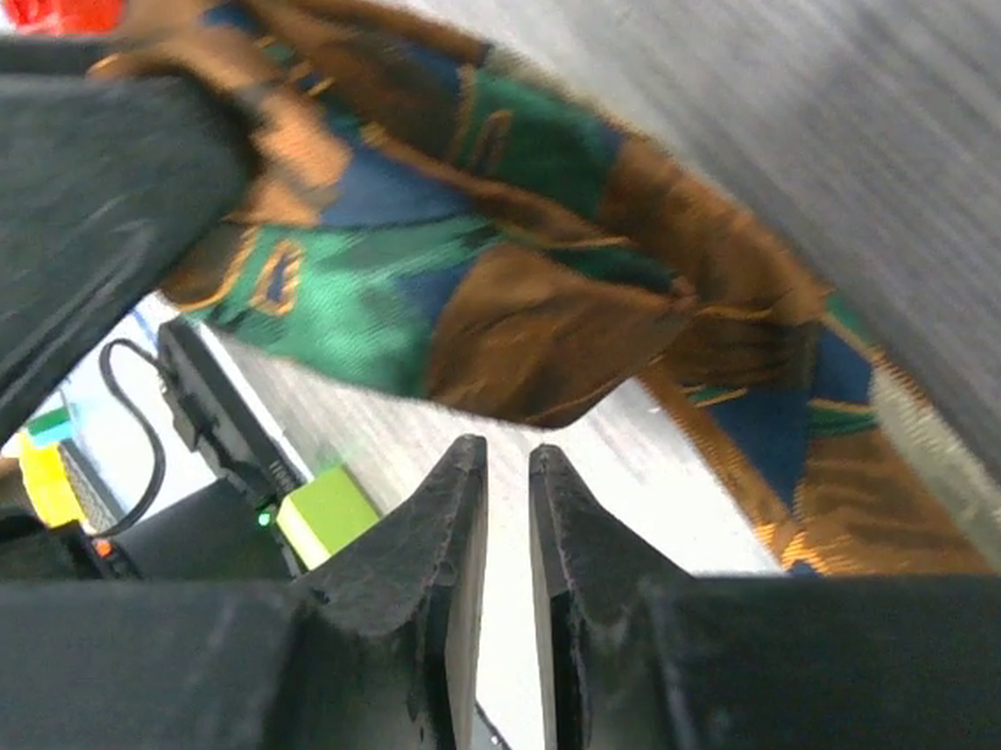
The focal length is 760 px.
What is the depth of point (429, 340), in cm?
8.9
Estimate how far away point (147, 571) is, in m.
0.28
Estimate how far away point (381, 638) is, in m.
0.04
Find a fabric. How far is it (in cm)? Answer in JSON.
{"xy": [476, 254], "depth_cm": 8.4}
